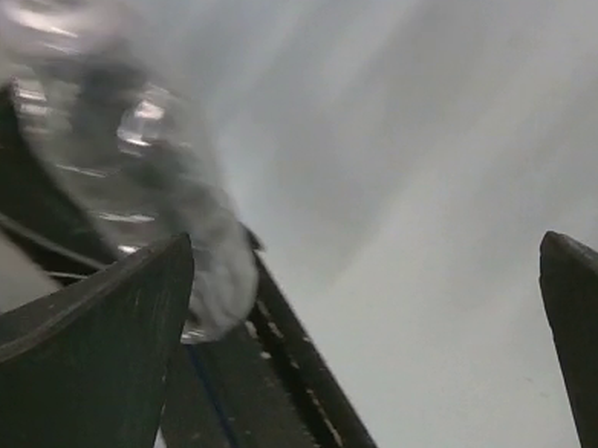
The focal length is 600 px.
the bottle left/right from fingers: 0.08 metres to the left
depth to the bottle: 0.19 metres
